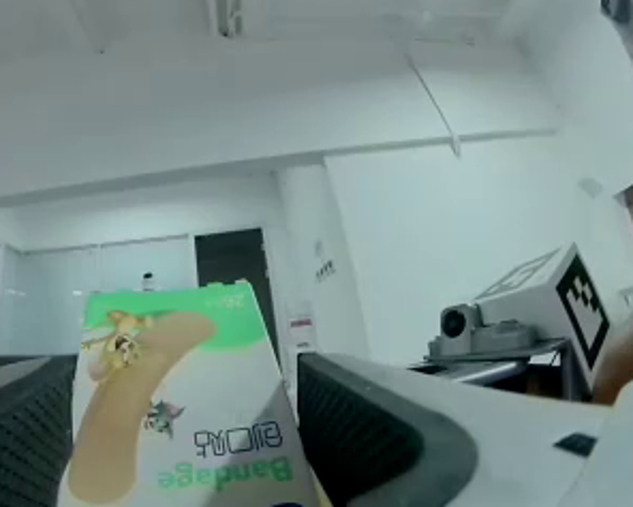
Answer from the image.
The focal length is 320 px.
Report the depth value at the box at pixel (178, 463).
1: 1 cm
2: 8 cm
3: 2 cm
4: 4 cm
2
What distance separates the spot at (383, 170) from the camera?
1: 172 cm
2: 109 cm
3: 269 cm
3
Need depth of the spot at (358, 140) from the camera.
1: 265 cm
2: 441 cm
1
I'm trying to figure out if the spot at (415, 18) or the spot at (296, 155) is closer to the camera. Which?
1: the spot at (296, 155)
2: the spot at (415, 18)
1
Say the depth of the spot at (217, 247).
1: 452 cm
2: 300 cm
1
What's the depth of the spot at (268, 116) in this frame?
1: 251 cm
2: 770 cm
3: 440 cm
1
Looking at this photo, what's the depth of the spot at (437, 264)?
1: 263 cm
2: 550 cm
1
